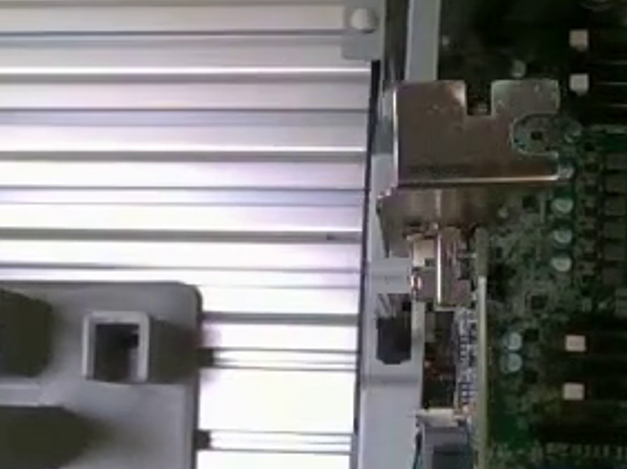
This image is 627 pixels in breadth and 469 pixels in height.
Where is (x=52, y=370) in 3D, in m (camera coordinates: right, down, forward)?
(-0.124, 0.065, 0.419)

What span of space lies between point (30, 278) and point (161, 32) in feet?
0.45

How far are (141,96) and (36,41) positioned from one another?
63 millimetres

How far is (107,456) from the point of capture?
1.332ft

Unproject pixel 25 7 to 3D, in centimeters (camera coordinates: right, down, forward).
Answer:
(-14.4, -11.2, 46.9)

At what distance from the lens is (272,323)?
414mm

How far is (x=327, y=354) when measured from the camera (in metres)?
0.41

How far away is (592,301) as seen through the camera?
38.0 cm

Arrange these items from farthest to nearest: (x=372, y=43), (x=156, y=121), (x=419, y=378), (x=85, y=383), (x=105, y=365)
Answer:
(x=156, y=121), (x=85, y=383), (x=105, y=365), (x=372, y=43), (x=419, y=378)

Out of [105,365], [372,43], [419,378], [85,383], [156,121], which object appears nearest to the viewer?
[419,378]

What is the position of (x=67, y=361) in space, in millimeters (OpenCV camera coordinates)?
(-116, 61, 419)

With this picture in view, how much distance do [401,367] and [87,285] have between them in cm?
23.1

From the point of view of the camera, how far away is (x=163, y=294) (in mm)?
420

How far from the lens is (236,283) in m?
0.42

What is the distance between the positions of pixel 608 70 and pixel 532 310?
0.371 feet

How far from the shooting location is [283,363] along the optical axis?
1.341 ft

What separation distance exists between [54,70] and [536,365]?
0.911 ft

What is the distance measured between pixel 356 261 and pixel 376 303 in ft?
0.55

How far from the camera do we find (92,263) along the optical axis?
433mm

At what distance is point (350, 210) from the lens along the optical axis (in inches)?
16.57

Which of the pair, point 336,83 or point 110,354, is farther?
point 336,83

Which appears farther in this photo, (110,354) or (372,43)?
(110,354)

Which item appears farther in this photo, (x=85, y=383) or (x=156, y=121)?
(x=156, y=121)
